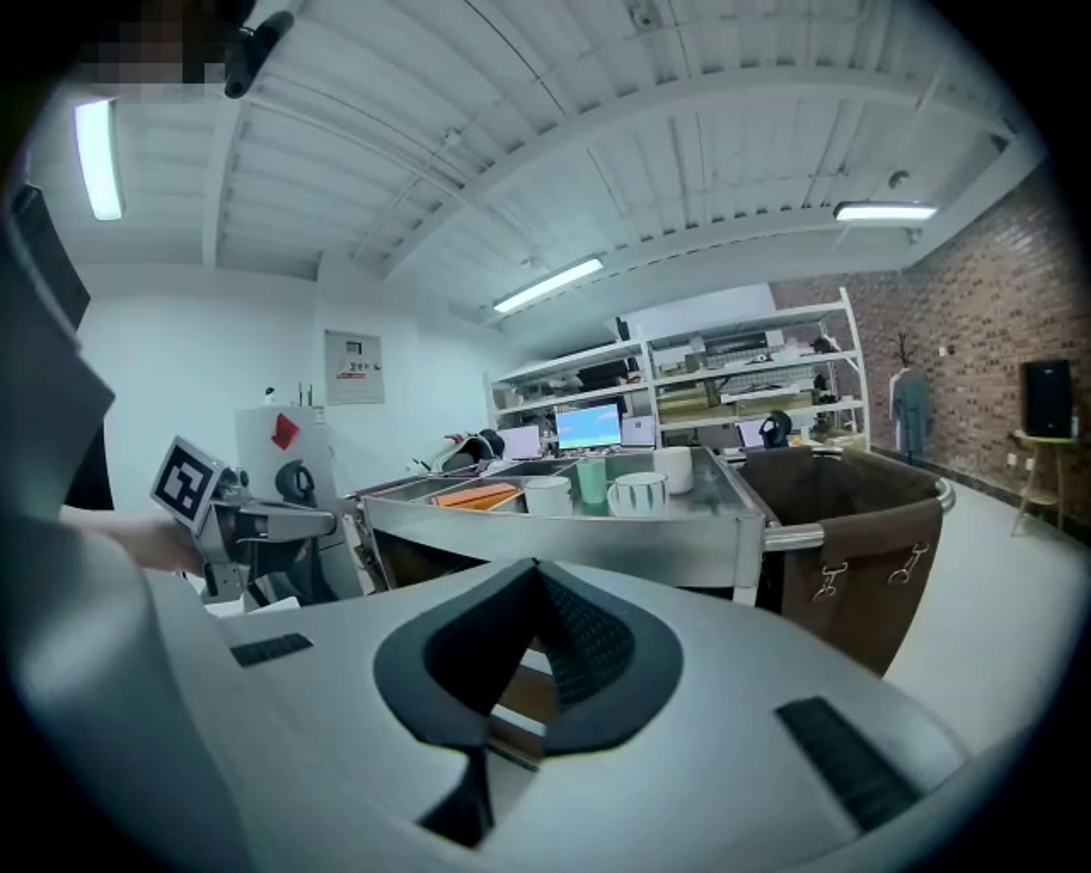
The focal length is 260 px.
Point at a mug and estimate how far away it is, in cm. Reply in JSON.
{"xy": [551, 491], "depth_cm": 39.3}
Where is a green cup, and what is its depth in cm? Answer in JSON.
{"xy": [592, 471], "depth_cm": 54.7}
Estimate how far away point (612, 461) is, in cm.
69.7
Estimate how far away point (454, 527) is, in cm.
38.3
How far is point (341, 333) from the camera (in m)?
1.642
